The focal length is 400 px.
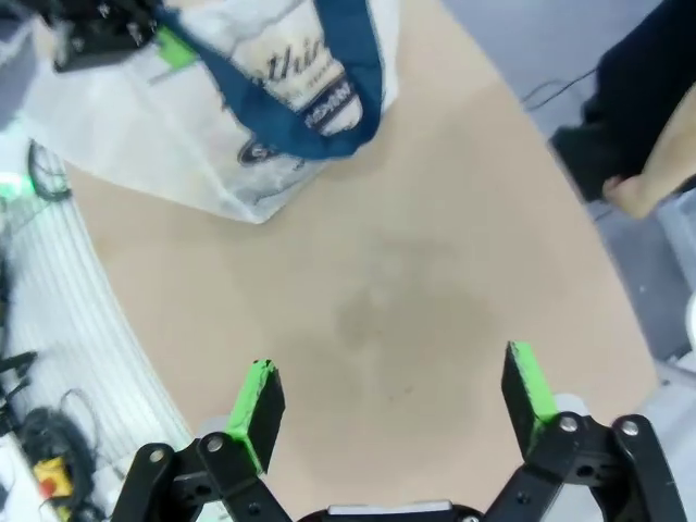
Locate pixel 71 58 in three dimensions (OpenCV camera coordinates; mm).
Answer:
(-141, -112, 150)

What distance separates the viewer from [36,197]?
0.571 metres

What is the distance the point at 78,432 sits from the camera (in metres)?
0.536

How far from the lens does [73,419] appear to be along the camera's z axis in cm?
53.8

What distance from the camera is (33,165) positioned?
578 millimetres

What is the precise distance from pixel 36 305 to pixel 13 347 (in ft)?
0.405

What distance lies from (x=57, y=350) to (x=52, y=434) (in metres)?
0.159

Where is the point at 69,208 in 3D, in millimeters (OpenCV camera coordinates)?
(-461, -108, 555)

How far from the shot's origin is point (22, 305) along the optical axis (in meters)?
0.567

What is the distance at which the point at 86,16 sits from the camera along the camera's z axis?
0.143 m

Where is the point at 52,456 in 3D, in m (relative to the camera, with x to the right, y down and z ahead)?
(-0.532, 0.338, 0.534)

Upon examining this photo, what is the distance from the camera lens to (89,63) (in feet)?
0.531

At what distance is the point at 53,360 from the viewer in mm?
549

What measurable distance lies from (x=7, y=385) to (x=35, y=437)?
12.9 centimetres

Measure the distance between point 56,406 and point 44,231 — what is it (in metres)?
0.311

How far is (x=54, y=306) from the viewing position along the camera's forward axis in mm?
552
